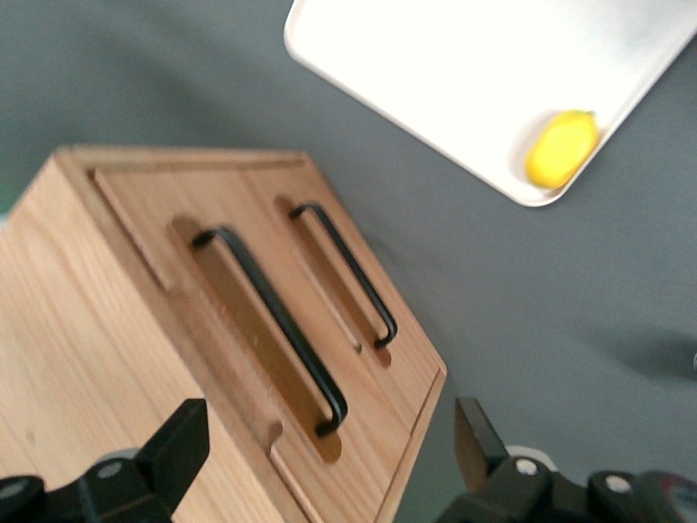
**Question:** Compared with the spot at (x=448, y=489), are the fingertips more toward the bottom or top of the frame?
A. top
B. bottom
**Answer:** A. top

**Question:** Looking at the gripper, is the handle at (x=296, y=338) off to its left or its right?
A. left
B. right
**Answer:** A. left

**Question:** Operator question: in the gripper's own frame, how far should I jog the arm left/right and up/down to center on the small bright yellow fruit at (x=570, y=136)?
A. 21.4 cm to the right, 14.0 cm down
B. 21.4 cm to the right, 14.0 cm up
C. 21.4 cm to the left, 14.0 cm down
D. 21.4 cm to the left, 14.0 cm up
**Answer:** B. 21.4 cm to the right, 14.0 cm up

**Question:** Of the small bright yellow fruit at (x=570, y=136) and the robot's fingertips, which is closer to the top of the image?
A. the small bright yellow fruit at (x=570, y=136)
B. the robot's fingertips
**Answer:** A. the small bright yellow fruit at (x=570, y=136)

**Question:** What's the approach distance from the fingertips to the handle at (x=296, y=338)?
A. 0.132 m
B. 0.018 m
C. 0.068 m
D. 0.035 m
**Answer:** A. 0.132 m

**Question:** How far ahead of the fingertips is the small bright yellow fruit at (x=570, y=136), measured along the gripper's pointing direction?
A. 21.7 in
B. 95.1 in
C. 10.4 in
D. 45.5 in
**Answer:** C. 10.4 in

